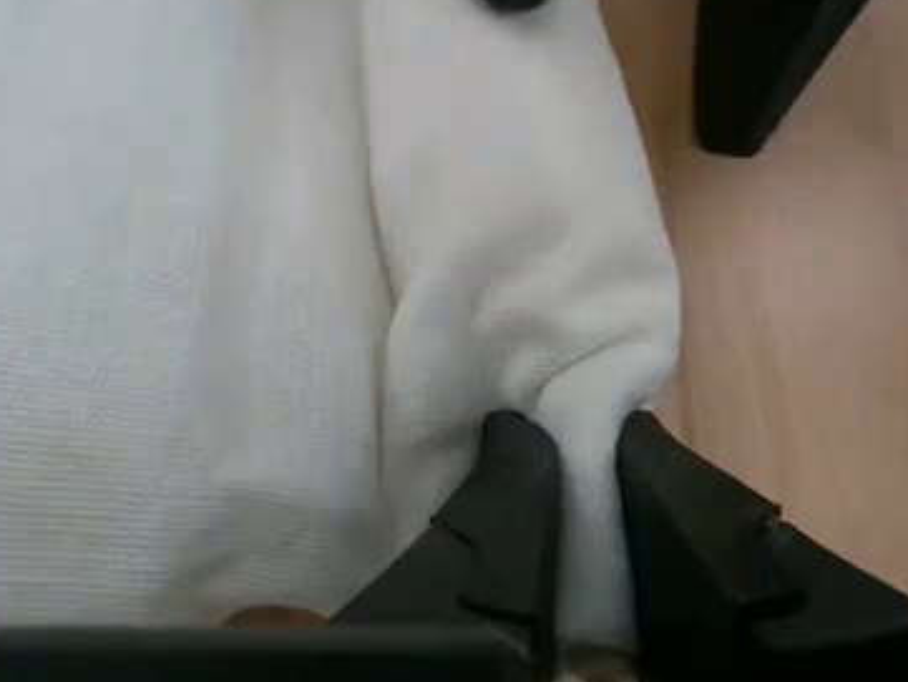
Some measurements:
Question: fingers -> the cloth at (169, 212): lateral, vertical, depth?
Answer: Left: 5.0cm, up: 3.5cm and forward: 0.0cm.

